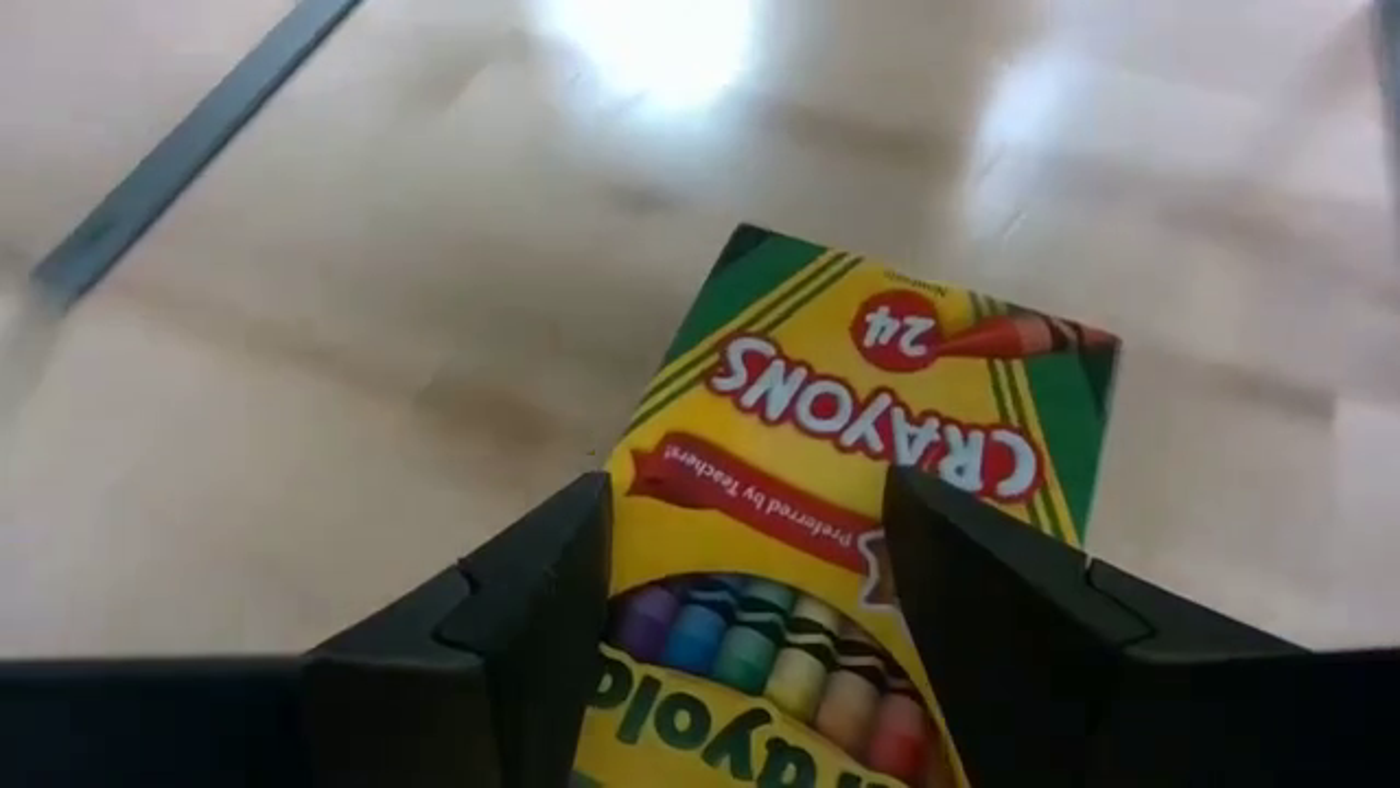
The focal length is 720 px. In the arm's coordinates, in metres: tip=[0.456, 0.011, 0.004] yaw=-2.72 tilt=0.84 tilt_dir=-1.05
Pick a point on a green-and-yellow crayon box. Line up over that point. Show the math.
Green-and-yellow crayon box: pixel (876, 441)
Where the gripper would land: (766, 525)
Offset right in the picture ≈ 0.018 m
Offset up in the picture ≈ 0.014 m
Picture right, in the arm's axes = (cos(yaw), sin(yaw)) = (cos(-2.72), sin(-2.72)) = (-0.912, -0.409)
Picture up, in the arm's axes = (-sin(yaw), cos(yaw)) = (0.409, -0.912)
Move = offset right × picture right + offset up × picture up = 0.018 × (-0.912, -0.409) + 0.014 × (0.409, -0.912) = (-0.011, -0.020) m
Goal = tip + move = (0.456, 0.011) + (-0.011, -0.020) = (0.445, -0.009) m
Distance to move = √((-0.011)² + (-0.020)²) = 0.023 m
Lined up before the move (within 0.02 m)? 0.023 ≥ 0.02, so no
